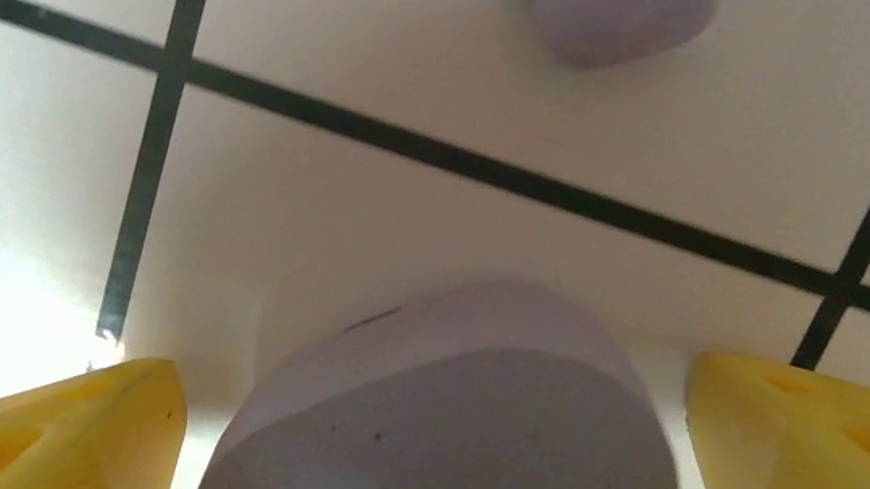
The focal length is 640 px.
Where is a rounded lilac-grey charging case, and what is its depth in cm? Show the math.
Location: (480, 407)
Edge pixels: (241, 409), (652, 409)
Apparent size = 652 − 241 = 411 px
Real size ≈ 4.8 cm
Distance from the camera = focal length × real size / apparent size = 640 × 4.8 / 411 = 7.5 cm
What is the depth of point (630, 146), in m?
0.088
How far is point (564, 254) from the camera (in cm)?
9.1
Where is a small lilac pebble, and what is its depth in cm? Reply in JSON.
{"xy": [620, 2], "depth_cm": 7.4}
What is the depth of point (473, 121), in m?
0.088
